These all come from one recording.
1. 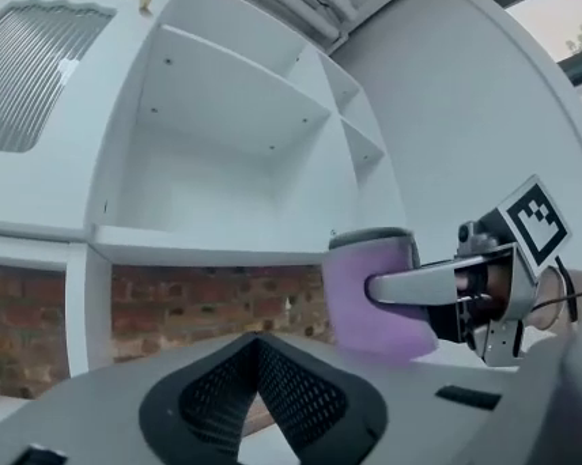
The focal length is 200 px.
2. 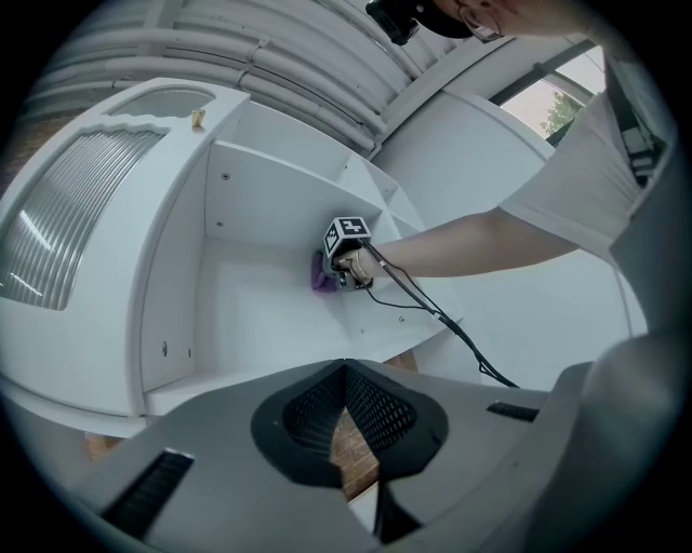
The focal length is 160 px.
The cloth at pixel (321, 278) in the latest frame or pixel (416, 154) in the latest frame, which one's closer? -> The closer one is the cloth at pixel (321, 278) in the latest frame.
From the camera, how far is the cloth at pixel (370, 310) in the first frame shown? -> Maybe 7.1 inches.
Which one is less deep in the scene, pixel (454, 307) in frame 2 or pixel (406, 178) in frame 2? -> Pixel (454, 307) in frame 2, by the look of it.
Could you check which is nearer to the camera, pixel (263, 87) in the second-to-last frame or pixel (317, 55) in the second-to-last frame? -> Pixel (263, 87) in the second-to-last frame is nearer.
